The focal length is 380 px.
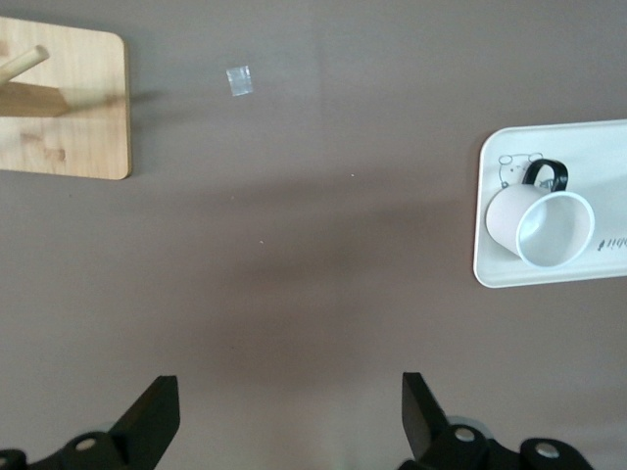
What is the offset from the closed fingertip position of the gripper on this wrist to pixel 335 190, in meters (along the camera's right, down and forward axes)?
(0.034, -0.124, 0.320)

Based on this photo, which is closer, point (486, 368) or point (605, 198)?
point (605, 198)

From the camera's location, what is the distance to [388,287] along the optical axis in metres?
0.530

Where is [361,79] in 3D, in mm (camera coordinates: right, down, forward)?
(52, -189, 447)

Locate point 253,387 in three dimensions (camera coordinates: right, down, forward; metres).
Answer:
(-0.094, 0.220, 0.562)

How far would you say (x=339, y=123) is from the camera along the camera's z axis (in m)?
0.460

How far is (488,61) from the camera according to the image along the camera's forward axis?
452 millimetres

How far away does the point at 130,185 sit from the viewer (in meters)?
0.462

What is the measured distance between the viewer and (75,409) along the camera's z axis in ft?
1.801

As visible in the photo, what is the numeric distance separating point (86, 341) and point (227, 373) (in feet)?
0.649

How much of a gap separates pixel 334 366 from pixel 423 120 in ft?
1.194

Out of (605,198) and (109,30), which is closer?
(109,30)

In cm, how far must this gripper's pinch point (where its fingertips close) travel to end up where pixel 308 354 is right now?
40.2

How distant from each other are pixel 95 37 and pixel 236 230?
26.0 centimetres

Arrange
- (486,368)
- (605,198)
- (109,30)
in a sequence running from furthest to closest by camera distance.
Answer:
(486,368)
(605,198)
(109,30)

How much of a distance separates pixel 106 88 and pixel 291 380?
0.450 m

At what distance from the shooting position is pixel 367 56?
17.34 inches

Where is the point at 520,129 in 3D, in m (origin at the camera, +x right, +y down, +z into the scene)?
(0.259, -0.139, 0.479)

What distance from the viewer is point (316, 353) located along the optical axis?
0.553 metres

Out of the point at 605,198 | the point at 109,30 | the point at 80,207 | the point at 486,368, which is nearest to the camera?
the point at 109,30

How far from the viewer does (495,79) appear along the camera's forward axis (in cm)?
45.9

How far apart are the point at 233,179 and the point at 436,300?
326mm

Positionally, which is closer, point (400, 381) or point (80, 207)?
point (80, 207)

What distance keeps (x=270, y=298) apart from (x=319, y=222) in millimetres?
125

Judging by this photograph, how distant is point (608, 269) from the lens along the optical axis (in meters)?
0.552

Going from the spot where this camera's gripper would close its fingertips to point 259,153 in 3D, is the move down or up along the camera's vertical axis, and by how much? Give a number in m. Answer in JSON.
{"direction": "up", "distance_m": 0.167}

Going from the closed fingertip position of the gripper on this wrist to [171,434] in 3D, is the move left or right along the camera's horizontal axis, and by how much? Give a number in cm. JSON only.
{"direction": "left", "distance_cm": 4.4}
